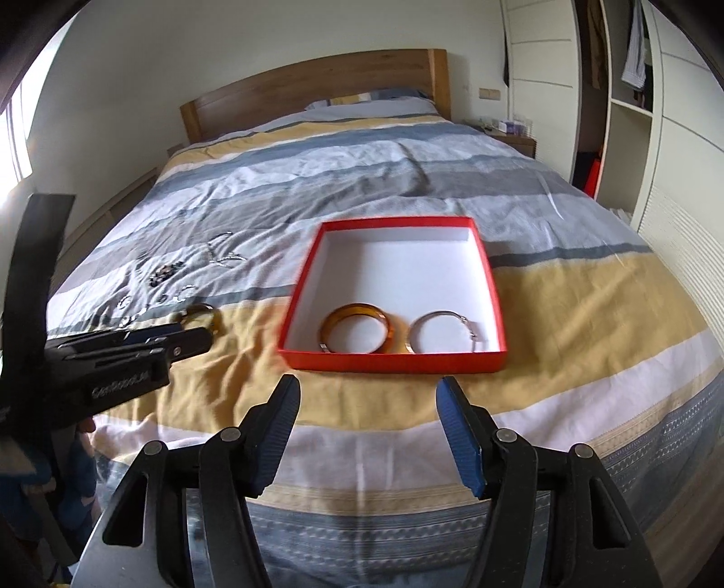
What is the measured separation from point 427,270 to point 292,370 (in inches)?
7.70

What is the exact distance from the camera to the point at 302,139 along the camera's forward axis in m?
1.116

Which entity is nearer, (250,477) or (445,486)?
(250,477)

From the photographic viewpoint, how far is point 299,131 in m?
1.190

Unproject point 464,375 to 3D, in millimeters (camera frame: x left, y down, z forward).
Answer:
(-86, 60, 235)

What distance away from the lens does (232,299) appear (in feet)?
1.121

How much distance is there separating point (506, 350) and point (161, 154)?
8.330ft

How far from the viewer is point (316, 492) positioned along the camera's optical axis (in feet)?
0.545

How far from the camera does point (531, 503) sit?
4.5cm

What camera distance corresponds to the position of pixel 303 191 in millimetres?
577

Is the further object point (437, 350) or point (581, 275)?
point (581, 275)

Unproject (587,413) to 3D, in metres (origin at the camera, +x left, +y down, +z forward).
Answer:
(-0.189, 0.091, 0.174)

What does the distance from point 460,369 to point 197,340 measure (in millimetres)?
210

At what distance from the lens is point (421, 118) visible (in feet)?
3.900

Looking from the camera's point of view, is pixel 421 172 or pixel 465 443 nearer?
pixel 465 443

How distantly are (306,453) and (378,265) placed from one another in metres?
0.241

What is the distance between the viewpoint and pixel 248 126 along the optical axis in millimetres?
1479

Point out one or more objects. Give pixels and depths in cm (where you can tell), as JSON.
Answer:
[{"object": "red box", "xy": [490, 290], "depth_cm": 26.3}, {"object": "amber bangle", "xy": [355, 334]}, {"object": "silver bangle", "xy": [446, 331]}]
